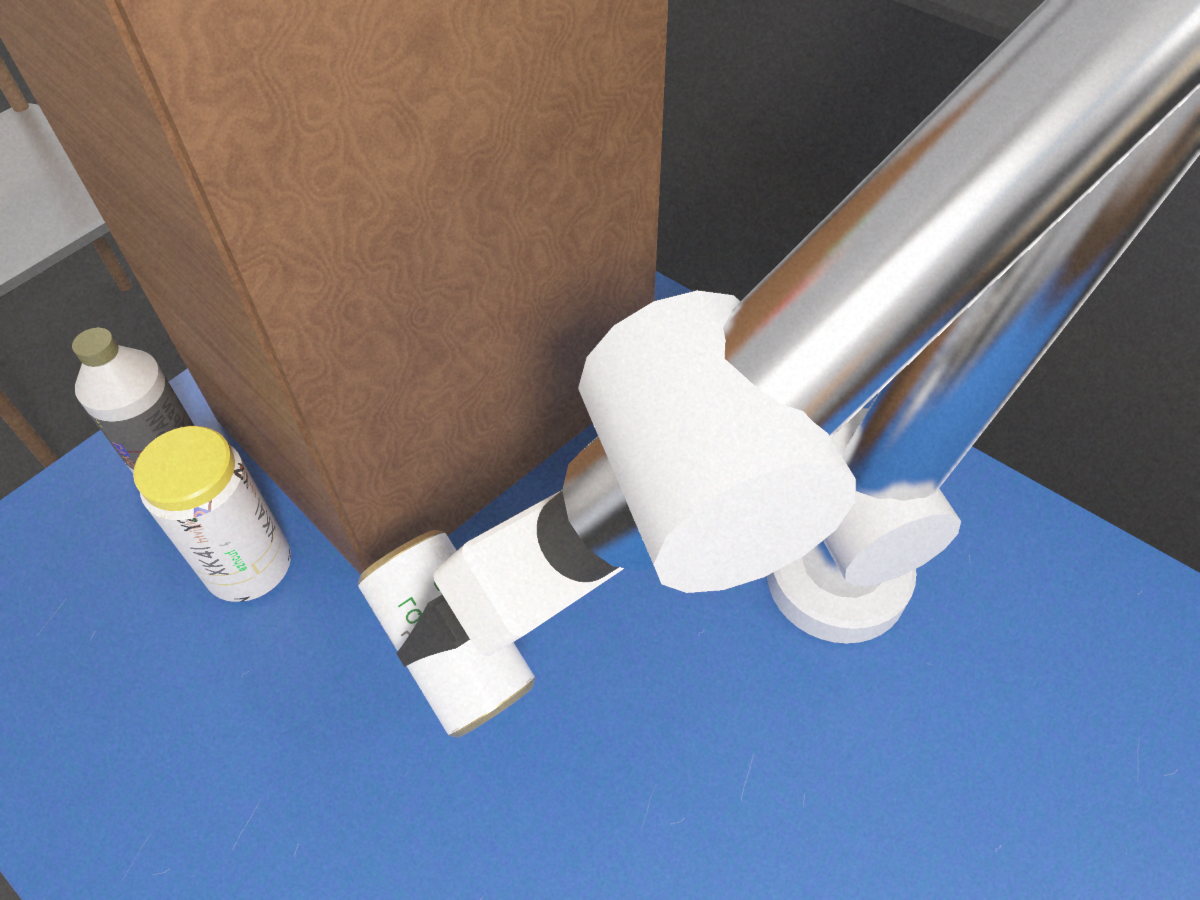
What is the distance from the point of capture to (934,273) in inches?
13.91

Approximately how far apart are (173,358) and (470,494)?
1.46 m

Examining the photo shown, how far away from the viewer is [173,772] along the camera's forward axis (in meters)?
0.69

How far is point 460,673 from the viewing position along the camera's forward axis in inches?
22.92

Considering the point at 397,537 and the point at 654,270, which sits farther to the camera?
the point at 654,270

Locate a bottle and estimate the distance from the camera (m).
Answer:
(125, 394), 0.756 m

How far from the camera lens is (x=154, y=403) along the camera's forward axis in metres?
0.78

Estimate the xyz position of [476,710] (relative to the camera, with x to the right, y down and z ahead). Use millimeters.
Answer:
(-76, 161, 580)

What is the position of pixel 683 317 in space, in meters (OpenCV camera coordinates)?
(0.034, -0.054, 0.382)

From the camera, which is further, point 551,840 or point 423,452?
point 423,452

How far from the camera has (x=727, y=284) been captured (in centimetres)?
125.5

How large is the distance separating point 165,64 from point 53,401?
5.895ft

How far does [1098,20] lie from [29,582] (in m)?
0.83

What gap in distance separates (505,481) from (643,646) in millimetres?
190

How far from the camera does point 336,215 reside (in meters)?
0.51

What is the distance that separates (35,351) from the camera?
2008 mm

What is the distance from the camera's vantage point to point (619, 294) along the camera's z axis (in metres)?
0.77
